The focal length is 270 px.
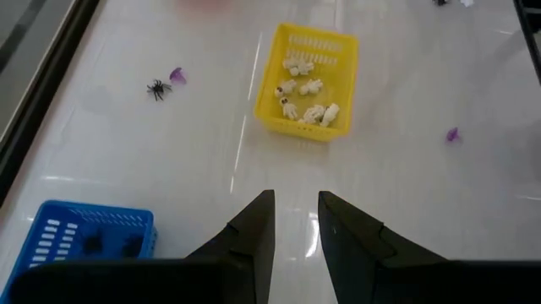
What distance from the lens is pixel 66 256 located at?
11.60 inches

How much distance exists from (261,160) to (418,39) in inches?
13.08

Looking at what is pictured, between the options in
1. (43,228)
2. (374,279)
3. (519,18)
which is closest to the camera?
(374,279)

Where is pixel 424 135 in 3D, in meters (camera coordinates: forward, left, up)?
(0.379, -0.212, 0.027)

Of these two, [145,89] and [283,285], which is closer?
[283,285]

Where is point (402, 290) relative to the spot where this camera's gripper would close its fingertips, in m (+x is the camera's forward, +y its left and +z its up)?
(-0.059, -0.014, -0.006)

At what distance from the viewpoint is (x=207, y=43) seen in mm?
420

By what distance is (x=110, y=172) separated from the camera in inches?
13.39

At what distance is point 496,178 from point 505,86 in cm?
16.0

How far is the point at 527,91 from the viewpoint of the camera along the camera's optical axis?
0.41 meters

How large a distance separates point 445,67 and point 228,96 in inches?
13.35

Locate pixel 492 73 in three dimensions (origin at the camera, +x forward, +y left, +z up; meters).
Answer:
(0.425, -0.345, 0.127)

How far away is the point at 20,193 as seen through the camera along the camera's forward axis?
32.6 cm

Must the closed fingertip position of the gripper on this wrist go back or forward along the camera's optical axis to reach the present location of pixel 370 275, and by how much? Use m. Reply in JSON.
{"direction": "back", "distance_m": 0.047}

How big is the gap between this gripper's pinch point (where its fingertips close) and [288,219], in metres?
0.23

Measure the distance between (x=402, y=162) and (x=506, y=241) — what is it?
5.97 inches

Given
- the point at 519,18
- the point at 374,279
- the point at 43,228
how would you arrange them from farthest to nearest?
the point at 519,18 > the point at 43,228 > the point at 374,279

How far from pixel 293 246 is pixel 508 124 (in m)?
0.36

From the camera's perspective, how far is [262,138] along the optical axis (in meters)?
0.37

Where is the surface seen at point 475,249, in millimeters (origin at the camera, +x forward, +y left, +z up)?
(326, -244, -115)

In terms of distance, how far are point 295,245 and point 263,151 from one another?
0.12 meters

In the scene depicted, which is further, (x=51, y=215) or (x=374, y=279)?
(x=51, y=215)

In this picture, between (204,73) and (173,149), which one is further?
(204,73)

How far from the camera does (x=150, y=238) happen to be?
0.891 ft

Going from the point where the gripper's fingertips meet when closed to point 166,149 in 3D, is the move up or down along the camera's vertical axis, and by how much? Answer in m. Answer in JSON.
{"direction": "up", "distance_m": 0.025}

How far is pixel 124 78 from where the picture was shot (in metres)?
0.39

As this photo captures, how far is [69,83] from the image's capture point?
38.4 centimetres
